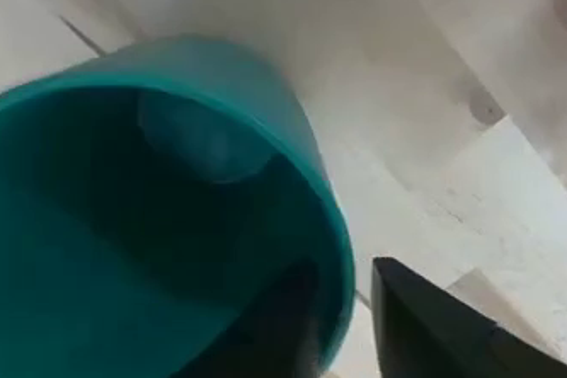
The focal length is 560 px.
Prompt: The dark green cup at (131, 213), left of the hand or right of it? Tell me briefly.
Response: Confirmed: left.

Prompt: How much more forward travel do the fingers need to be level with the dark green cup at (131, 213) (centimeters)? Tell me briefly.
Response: Looks like 6.0 centimeters.

